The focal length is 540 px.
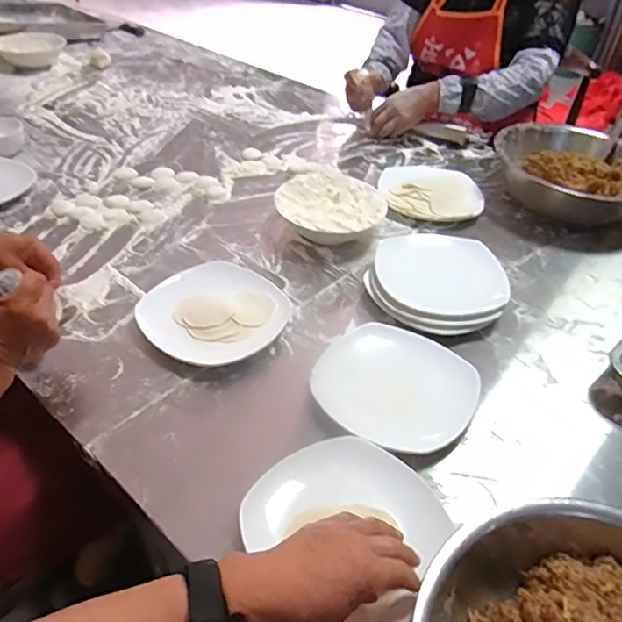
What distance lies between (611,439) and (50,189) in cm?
91.3

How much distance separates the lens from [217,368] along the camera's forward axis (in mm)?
642

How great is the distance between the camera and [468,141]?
1120 mm

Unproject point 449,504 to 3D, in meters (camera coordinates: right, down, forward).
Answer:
(0.137, 0.192, 0.524)

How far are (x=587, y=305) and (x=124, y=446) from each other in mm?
644

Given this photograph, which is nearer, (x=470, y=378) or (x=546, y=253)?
(x=470, y=378)

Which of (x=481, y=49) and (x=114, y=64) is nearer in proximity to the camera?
(x=481, y=49)

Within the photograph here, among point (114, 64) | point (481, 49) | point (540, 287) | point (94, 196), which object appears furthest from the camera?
point (114, 64)

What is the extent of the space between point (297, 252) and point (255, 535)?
0.46 m

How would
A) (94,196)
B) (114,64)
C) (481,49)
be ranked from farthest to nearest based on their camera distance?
(114,64), (481,49), (94,196)

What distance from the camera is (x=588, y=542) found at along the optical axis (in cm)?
46.6

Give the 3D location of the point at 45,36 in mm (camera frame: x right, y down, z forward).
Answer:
(-689, -707, 1423)

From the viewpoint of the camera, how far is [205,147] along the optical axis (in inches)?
42.36

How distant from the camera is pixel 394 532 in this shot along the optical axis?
444 mm

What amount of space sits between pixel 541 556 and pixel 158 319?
0.49 m

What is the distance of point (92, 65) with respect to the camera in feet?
4.52

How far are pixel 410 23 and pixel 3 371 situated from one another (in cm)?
113.1

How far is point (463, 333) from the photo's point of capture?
70.0 centimetres

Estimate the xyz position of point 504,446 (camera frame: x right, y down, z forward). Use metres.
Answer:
(0.213, 0.151, 0.590)

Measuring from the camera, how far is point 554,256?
0.86 metres

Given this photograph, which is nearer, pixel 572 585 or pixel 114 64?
pixel 572 585

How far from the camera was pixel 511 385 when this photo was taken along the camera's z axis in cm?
65.7

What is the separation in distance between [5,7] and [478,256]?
1642 millimetres
